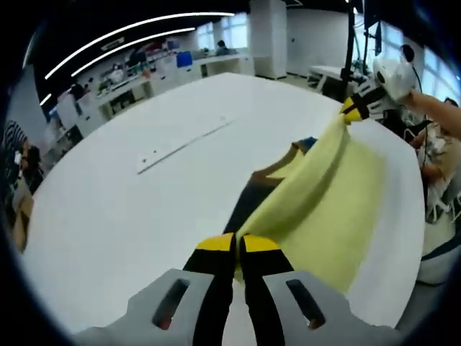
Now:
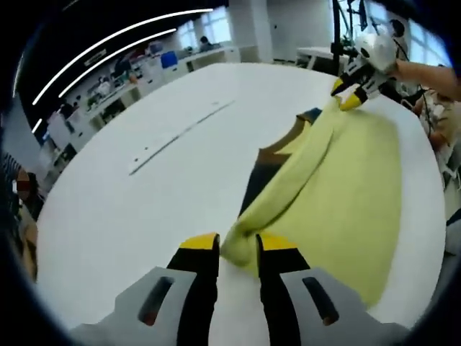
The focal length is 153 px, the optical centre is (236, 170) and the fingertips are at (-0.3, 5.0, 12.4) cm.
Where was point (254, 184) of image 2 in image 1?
[245, 202]
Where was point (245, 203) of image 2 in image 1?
[232, 220]
